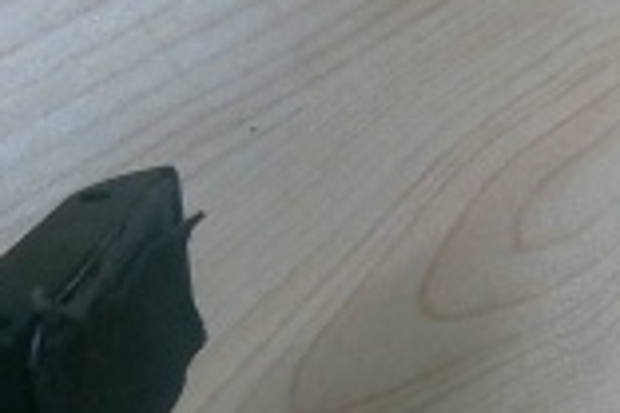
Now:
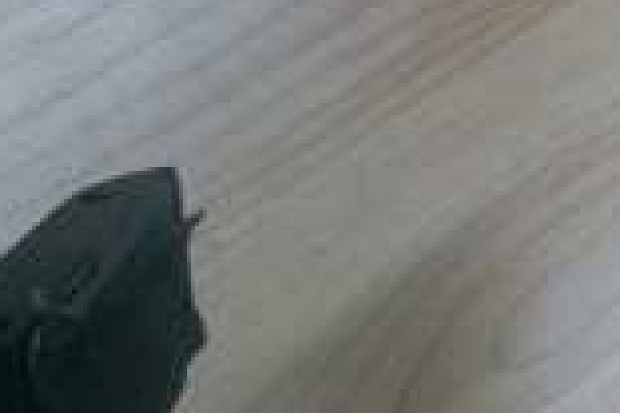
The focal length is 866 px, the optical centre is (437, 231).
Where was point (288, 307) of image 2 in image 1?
[323, 188]
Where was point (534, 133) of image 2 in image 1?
[553, 35]
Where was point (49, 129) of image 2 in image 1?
[107, 22]
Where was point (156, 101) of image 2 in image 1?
out of view
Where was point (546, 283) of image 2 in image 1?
[564, 173]
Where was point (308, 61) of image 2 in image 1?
out of view
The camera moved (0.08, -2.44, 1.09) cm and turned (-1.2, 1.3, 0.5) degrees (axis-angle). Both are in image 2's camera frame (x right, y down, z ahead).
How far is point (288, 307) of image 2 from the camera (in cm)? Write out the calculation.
Match in image 1: (323, 188)
Lens distortion: small
With the camera's turn undone = (323, 188) rotated by (1.2, -1.3, -0.5) degrees = (302, 171)
Shift in y = 171 - 307 = -136 px
Pixels from centre = 171 - 231 = -60 px
Depth = (focal length * move down - pixels from centre * move ahead) / shift = (866 * (-2.44) - (-60) * 1.09) / (-136) = (-2113.04 - (-65.4)) / (-136) = -2047.64 / (-136) = 15.1 cm
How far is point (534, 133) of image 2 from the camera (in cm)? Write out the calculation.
Match in image 1: (553, 35)
Lens distortion: small
With the camera's turn undone = (553, 35) rotated by (1.2, -1.3, -0.5) degrees = (532, 15)
Shift in y = 15 - 133 = -118 px
Pixels from centre = 15 - 231 = -216 px
Depth = (focal length * move down - pixels from centre * move ahead) / shift = (866 * (-2.44) - (-216) * 1.09) / (-118) = (-2113.04 - (-235.44)) / (-118) = -1877.6 / (-118) = 15.9 cm
